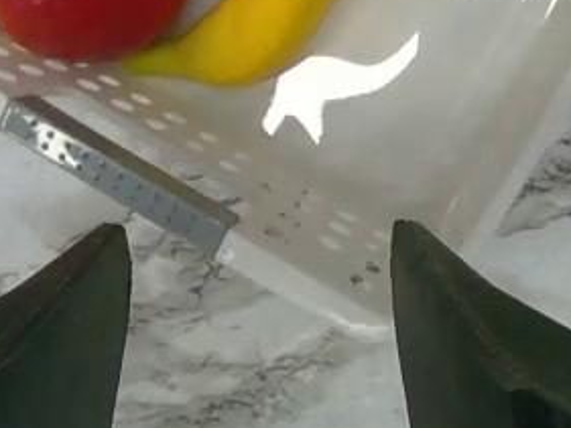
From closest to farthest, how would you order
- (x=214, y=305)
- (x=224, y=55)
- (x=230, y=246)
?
(x=230, y=246), (x=224, y=55), (x=214, y=305)

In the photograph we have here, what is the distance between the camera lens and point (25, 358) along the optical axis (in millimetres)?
90

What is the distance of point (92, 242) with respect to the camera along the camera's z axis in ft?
0.43

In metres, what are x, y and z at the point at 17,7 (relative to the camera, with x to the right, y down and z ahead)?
(-0.086, -0.066, 0.250)

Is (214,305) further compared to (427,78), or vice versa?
(214,305)

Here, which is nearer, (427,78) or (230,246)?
(230,246)

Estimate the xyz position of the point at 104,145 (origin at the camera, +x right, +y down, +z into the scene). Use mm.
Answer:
(-56, -21, 245)

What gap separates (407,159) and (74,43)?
127mm

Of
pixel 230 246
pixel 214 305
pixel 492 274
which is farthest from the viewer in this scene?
pixel 214 305

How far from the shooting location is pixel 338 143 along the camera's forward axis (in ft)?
1.00

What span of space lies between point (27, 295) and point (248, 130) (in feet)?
0.68

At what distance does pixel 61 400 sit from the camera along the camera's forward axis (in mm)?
104

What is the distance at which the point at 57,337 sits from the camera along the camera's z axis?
10.1cm

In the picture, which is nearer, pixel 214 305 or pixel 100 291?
pixel 100 291

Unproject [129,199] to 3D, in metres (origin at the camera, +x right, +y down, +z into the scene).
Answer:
(-0.047, -0.005, 0.240)

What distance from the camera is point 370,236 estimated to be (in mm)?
282

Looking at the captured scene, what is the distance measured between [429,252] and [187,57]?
7.36 inches

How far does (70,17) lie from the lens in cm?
25.0

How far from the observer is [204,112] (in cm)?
31.1

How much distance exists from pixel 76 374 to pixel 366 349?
0.727ft

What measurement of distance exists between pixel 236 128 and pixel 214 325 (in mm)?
83

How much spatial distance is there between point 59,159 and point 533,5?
0.17m

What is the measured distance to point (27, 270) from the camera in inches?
13.75
